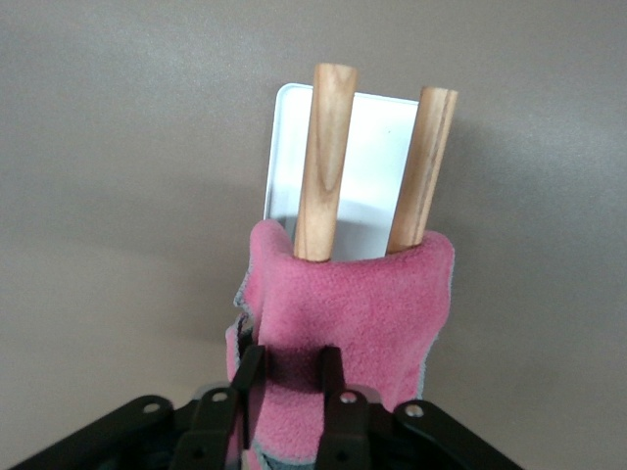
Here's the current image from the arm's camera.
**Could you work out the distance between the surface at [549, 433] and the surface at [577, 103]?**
Approximately 0.28 metres.

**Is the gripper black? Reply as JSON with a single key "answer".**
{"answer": "yes"}

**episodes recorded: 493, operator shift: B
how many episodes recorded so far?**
493 episodes

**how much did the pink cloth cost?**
can't tell from the photo

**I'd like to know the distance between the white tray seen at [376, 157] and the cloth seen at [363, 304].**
approx 0.13 metres

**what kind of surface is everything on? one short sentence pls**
It's a plain, slightly shiny grey-beige surface.

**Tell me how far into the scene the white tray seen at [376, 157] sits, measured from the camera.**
Estimated at 0.25 metres.

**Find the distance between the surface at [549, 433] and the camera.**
Its depth is about 0.33 metres.

